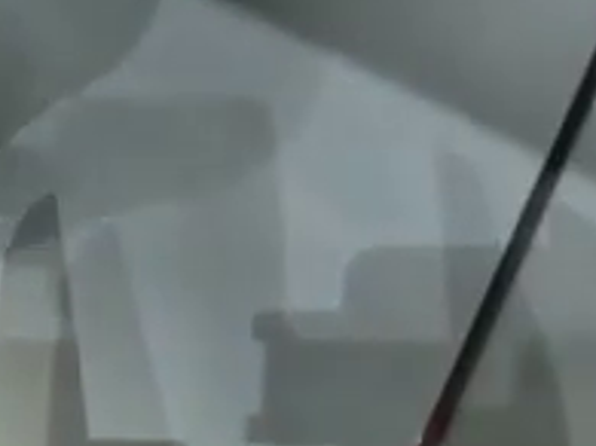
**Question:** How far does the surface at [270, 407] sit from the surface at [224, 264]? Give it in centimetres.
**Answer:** 3.1

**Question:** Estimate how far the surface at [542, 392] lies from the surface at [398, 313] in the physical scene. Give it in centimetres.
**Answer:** 3.1

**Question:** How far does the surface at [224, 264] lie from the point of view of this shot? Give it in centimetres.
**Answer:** 20.7

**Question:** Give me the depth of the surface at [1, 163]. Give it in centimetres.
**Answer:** 20.8

